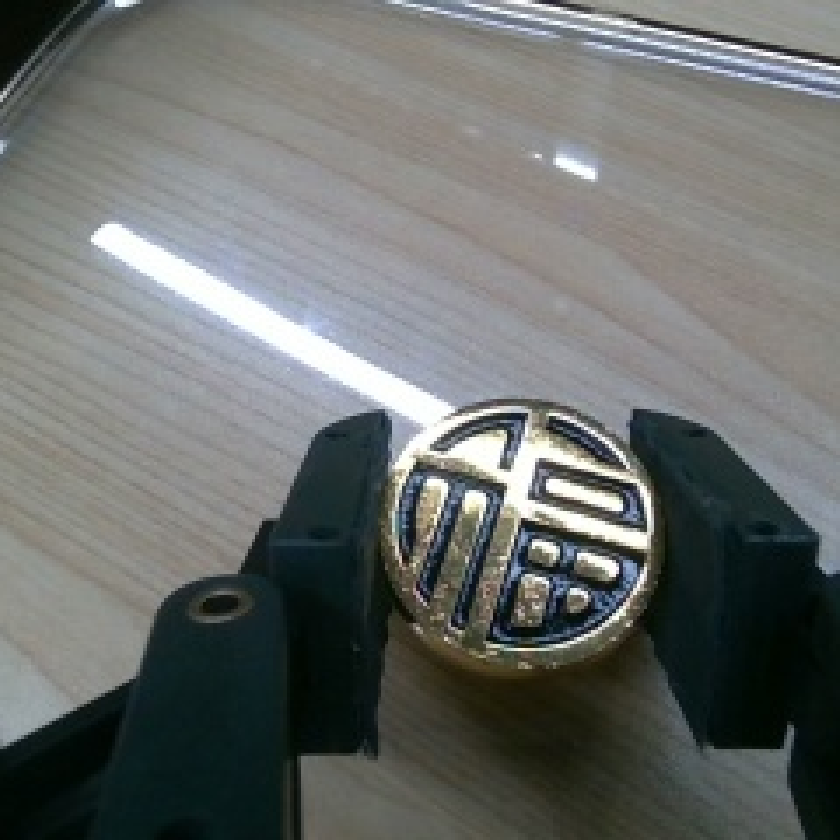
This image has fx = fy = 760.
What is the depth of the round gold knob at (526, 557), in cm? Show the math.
Physical size ~ 3.0 cm
Edges: (502, 399), (543, 666)
Size in the image = sqrt((543 - 502)**2 + (666 - 399)**2) = 270 px
Depth = focal length * physical size / size in the image = 760 * 3.0 / 270 = 8.4 cm
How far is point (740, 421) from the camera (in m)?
0.126
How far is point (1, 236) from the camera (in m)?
0.145
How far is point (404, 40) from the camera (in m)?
0.170
